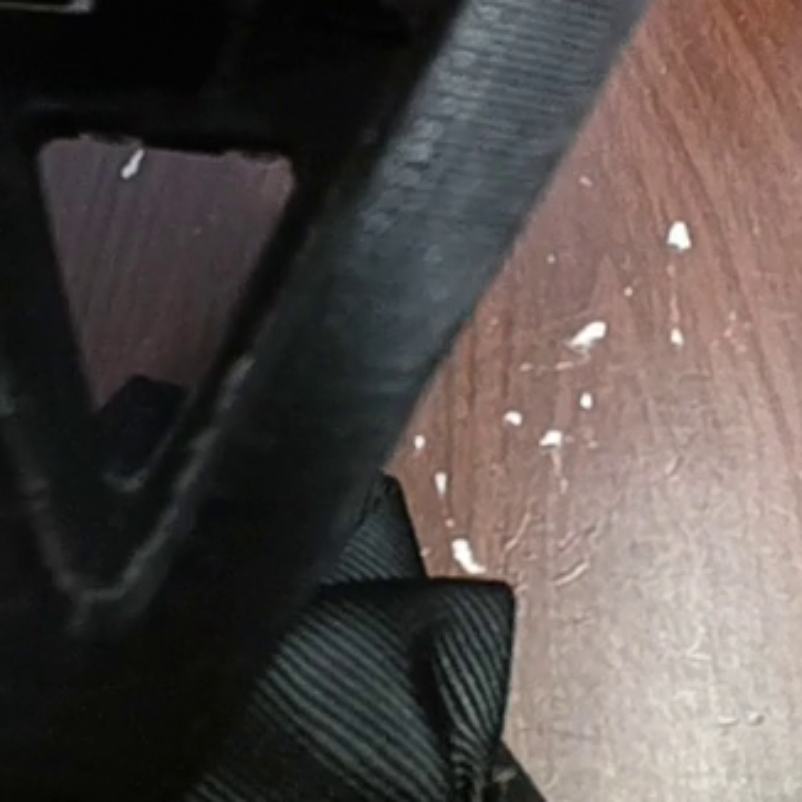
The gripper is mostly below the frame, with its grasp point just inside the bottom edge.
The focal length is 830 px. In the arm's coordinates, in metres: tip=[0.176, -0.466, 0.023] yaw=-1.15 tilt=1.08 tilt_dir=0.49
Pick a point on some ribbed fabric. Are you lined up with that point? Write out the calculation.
Ribbed fabric: pixel (350, 739)
Where the gripper would land if lowered straight down: (306, 773)
Gap right in the image ≈ 0.008 m
Gap up in the image ≈ -0.001 m
Image right, in the arm's axes = (cos(yaw), sin(yaw)) = (cos(-1.15), sin(-1.15)) = (0.408, -0.913)
Image up, in the arm's axes = (-sin(yaw), cos(yaw)) = (0.913, 0.408)
Move = gap right × image right + gap up × image up = 0.008 × (0.408, -0.913) + (-0.001) × (0.913, 0.408) = (0.002, -0.008) m
Target = tip + move = (0.176, -0.466) + (0.002, -0.008) = (0.178, -0.474) m
Distance to move = √(0.002² + (-0.008)²) = 0.008 m
Lined up (within 0.02 m)? 0.008 < 0.02, so yes
